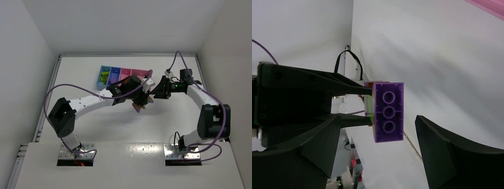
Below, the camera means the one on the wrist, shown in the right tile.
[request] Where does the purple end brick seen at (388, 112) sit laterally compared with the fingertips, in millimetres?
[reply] 11 right
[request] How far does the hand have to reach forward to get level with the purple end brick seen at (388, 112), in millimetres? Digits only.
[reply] 13
